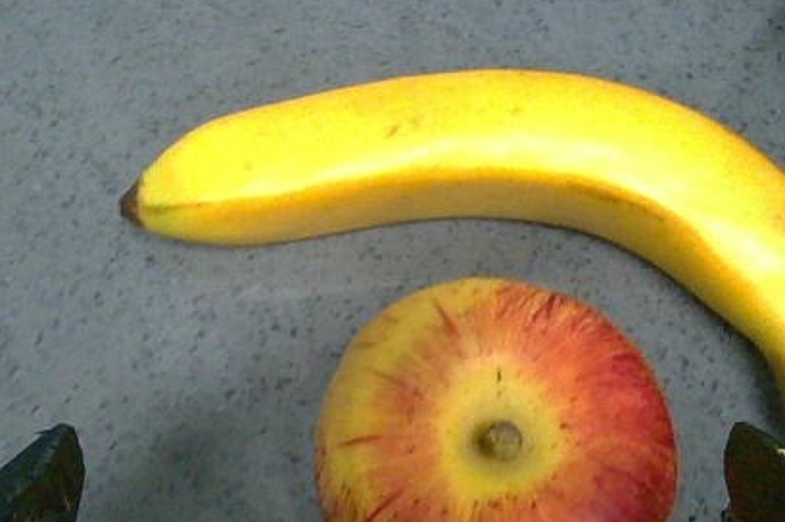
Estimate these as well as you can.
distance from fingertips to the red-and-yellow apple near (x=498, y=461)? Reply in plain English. I'd put it at 4.1 cm.
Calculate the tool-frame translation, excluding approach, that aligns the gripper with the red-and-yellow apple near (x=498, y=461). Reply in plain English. Shift 2.3 cm to the right and 2.6 cm down.
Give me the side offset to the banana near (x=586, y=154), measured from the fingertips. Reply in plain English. Looks like 6.0 cm to the right.
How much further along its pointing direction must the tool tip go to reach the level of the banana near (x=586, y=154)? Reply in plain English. About 10.8 cm, forward only.
